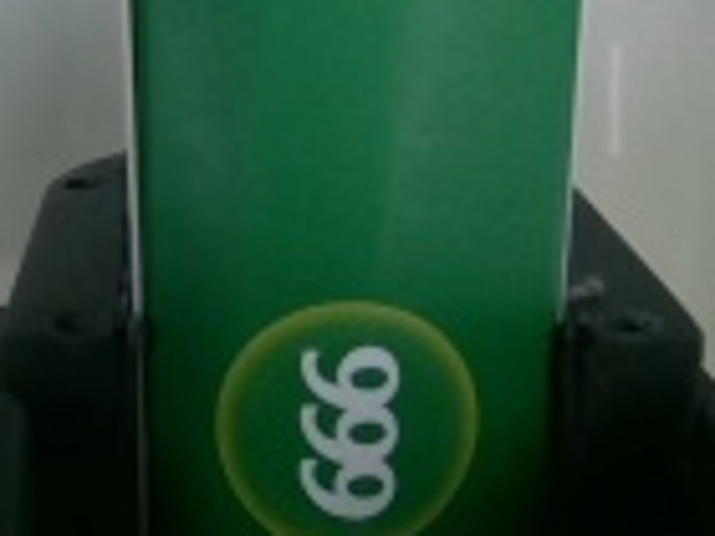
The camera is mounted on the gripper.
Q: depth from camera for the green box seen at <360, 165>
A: 3.0 inches, roughly.
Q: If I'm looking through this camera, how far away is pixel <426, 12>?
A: About 2.9 inches.
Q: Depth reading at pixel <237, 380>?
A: The camera is 3.1 inches from pixel <237, 380>.
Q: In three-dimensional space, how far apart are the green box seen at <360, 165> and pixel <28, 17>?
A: Best guess: 8.1 inches.
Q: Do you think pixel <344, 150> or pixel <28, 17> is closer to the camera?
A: Pixel <344, 150>, by the look of it.
